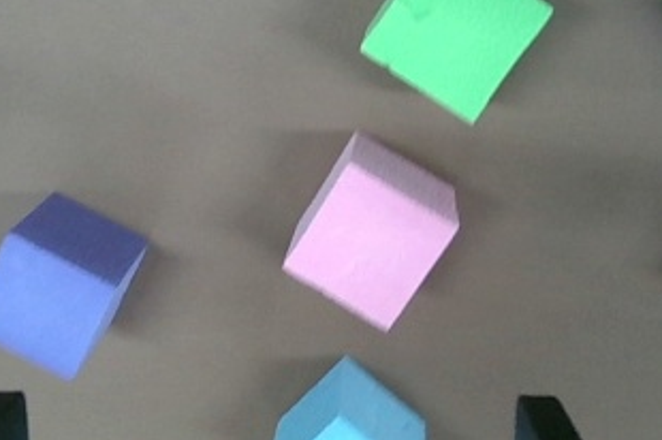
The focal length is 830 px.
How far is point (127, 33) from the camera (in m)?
0.43
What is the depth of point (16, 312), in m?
0.41
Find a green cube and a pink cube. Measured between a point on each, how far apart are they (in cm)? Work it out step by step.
Green cube: at (455, 24), depth ≈ 35.4 cm
Pink cube: at (381, 223), depth ≈ 38.2 cm
Gap in the image plane ≈ 9.3 cm
Depth gap = 38.2 - 35.4 = 2.8 cm
Total distance = √(gap in the image plane² + depth gap²) = √(9.3² + 2.8²) = 9.7 cm
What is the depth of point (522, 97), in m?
0.42
